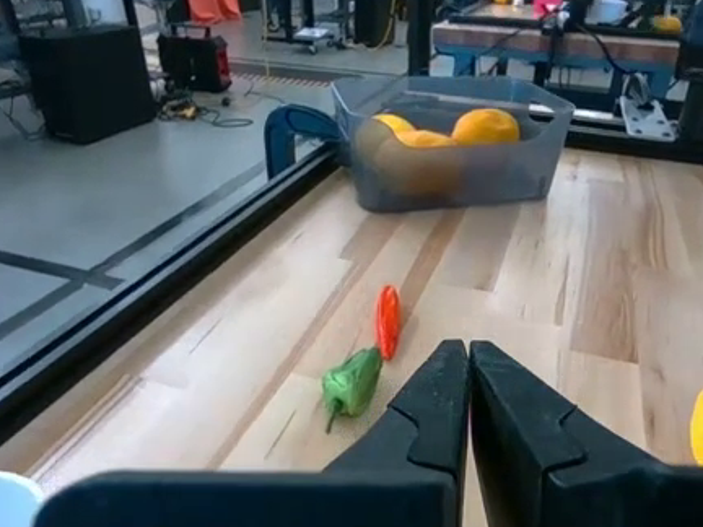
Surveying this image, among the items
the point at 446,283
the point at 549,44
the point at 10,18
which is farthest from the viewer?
the point at 10,18

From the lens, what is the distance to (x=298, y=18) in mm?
5770

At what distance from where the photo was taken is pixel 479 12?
5.863ft

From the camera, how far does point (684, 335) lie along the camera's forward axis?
0.29 meters

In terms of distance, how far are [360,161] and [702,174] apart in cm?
36.6

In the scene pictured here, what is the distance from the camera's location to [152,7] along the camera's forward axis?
482.8 centimetres

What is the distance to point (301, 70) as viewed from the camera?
486.8cm

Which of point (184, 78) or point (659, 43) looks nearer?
point (659, 43)

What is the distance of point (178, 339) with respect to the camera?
1.024ft

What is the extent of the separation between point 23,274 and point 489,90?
6.722 feet

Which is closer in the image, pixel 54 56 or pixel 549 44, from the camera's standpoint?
pixel 549 44

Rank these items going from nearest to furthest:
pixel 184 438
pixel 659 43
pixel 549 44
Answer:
pixel 184 438
pixel 659 43
pixel 549 44

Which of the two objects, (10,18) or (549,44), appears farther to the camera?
(10,18)

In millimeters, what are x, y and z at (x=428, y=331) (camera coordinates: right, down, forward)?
(46, 40, 309)

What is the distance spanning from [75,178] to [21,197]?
285mm

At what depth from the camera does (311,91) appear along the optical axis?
425.1 cm

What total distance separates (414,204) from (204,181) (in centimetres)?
254.3

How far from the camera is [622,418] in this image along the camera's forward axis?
24.1 cm

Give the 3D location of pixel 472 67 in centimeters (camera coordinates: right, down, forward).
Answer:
(37.5, -60.4, 159.9)

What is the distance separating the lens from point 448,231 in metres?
0.42

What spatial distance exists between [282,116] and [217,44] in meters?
3.80

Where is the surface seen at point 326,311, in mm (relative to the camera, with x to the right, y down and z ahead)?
(-14, 30, 330)

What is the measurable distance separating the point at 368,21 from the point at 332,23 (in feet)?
1.31
